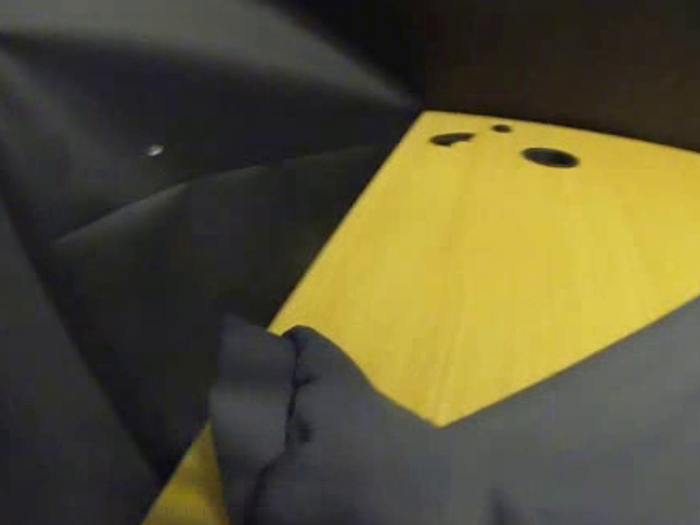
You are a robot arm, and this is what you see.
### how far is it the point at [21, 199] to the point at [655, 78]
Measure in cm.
About 65 cm

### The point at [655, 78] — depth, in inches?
About 18 in

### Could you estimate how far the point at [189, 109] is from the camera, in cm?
About 50 cm

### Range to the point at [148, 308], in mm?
About 548 mm

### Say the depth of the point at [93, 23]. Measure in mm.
About 418 mm

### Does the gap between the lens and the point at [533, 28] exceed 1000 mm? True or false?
False

